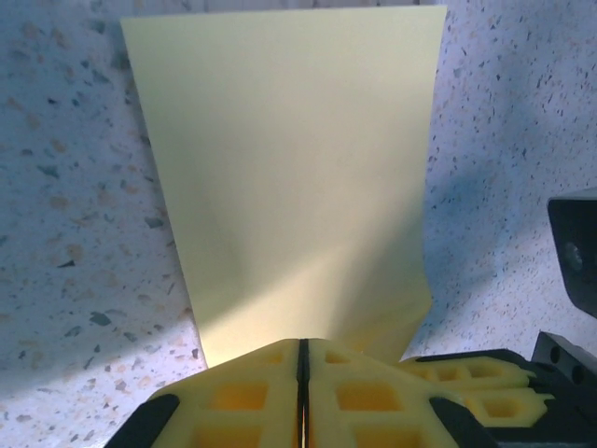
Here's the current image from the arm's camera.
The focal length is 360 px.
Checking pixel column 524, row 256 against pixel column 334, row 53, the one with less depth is pixel column 334, row 53.
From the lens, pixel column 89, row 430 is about 0.094 m away.
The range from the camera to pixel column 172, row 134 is 0.082 m.
